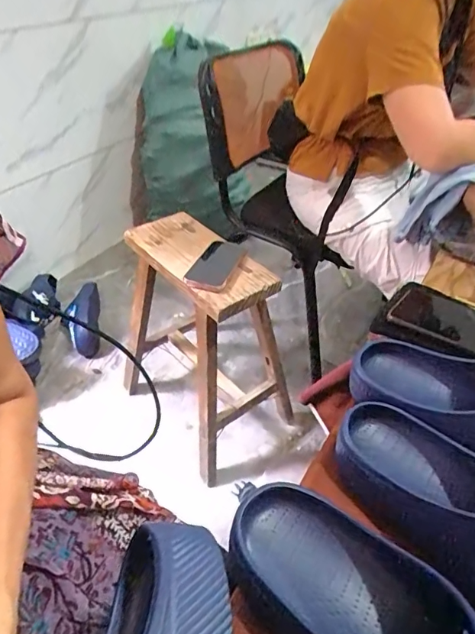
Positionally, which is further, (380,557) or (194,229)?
(194,229)

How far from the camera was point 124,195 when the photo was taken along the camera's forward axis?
1994 mm

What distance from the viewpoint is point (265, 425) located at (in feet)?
4.178

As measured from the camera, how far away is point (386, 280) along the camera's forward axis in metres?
1.009

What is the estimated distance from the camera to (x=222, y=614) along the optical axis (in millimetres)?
249

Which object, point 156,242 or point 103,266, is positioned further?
point 103,266

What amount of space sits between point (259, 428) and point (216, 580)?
3.329 feet

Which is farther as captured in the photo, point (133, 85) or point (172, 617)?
point (133, 85)

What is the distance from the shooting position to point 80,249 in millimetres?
1876

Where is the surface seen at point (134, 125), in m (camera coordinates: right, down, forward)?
(-0.427, -0.795, 1.886)

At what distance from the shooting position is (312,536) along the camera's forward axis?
0.350 m

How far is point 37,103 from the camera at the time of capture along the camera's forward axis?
1538 mm

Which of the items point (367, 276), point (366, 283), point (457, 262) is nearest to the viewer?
point (457, 262)

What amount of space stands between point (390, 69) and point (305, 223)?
41.4 cm

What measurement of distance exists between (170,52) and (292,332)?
1277 millimetres

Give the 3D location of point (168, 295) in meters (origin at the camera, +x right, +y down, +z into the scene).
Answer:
(-0.259, -0.079, 1.700)

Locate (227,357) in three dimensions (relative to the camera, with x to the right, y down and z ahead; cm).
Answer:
(-3.4, 13.4, 148.8)

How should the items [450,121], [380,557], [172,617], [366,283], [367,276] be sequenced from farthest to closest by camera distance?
[366,283] > [367,276] > [450,121] > [380,557] > [172,617]

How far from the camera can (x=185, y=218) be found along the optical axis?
112.1cm

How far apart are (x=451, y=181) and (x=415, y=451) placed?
54.4 cm

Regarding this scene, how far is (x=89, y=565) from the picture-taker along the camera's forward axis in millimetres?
421

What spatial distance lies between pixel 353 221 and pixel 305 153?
29.2 centimetres

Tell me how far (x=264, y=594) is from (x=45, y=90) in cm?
169.9
